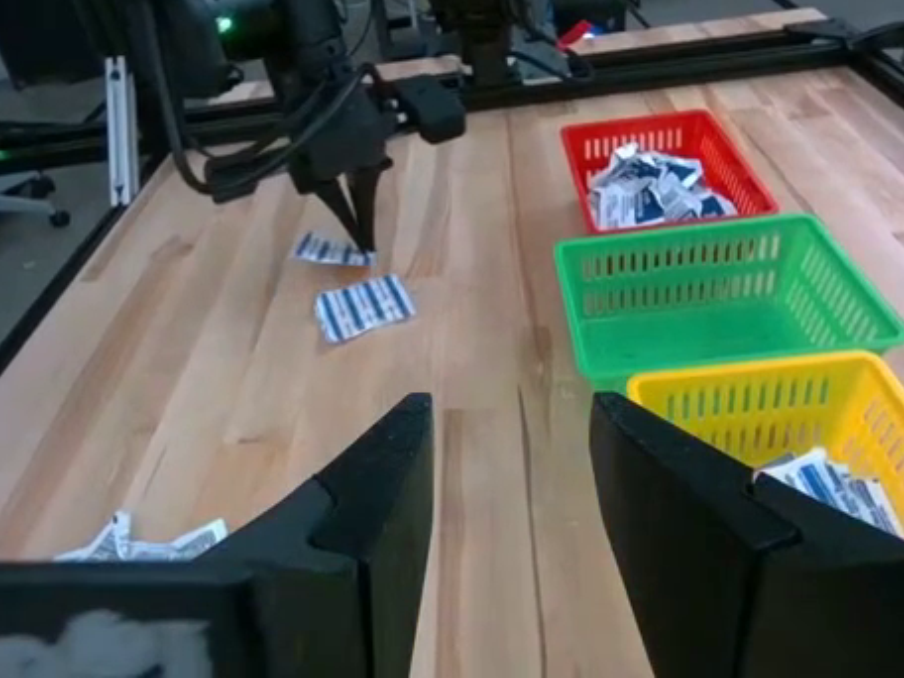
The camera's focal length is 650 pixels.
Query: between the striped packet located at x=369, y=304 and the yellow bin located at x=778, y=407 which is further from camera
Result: The striped packet
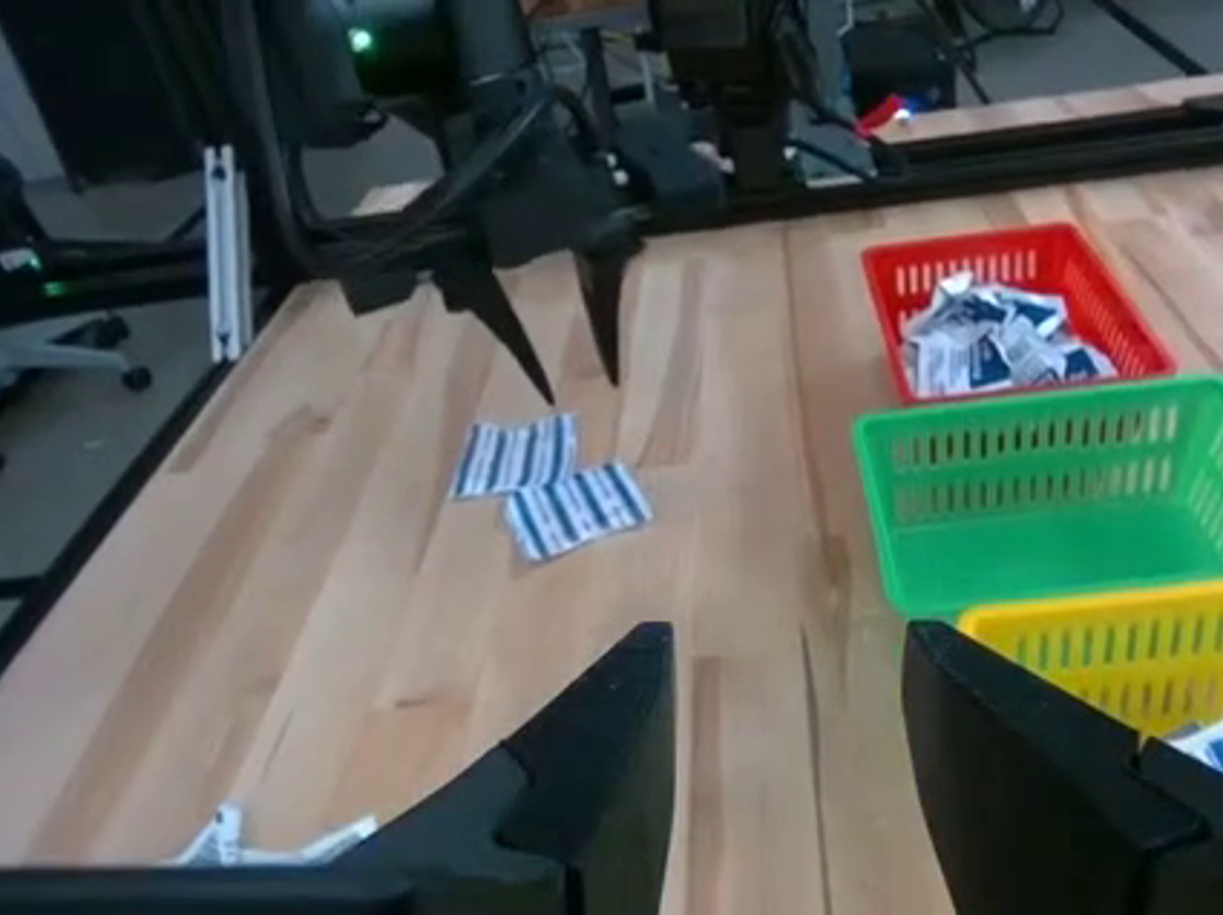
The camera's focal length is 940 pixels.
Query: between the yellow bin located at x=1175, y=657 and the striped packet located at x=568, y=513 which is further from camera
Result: The striped packet
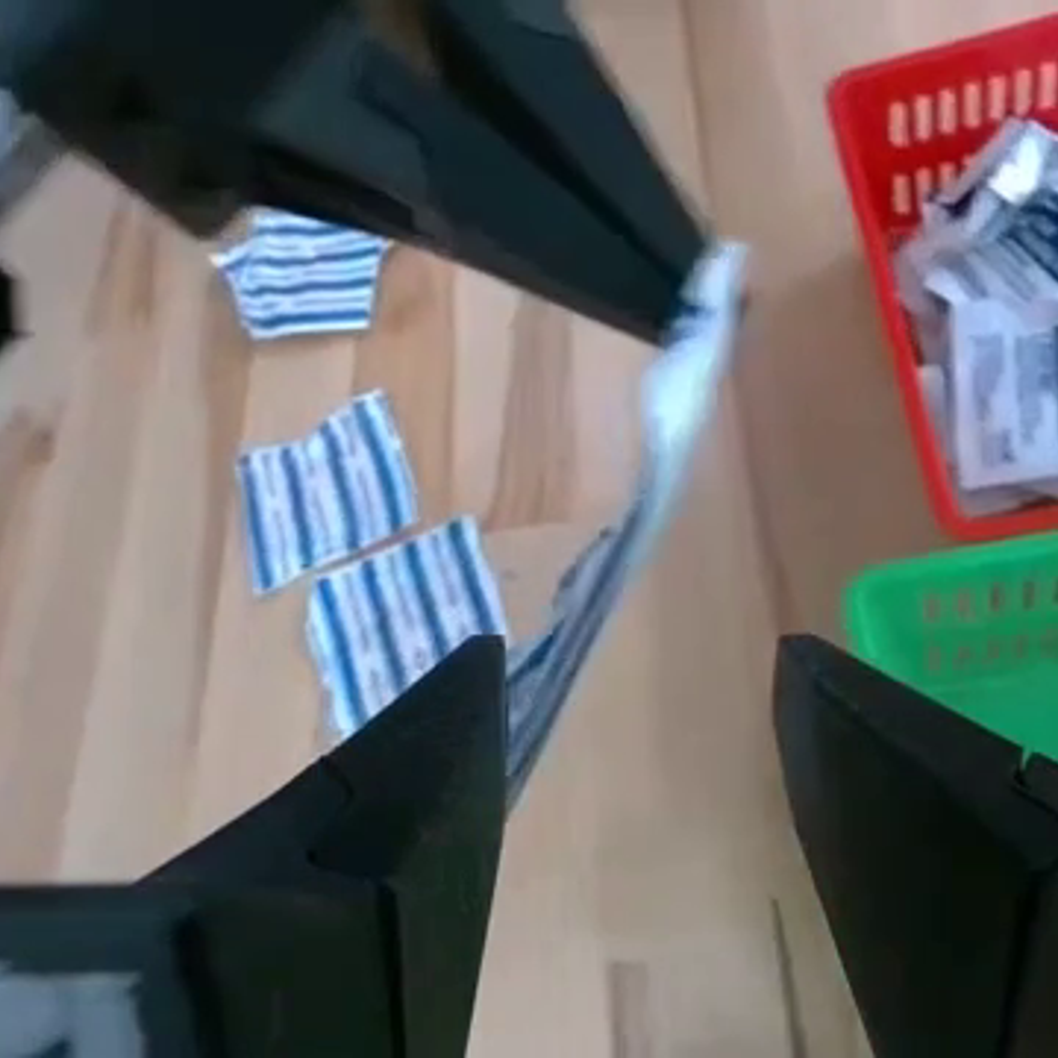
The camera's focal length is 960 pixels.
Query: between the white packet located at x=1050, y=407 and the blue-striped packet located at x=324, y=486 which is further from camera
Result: The blue-striped packet
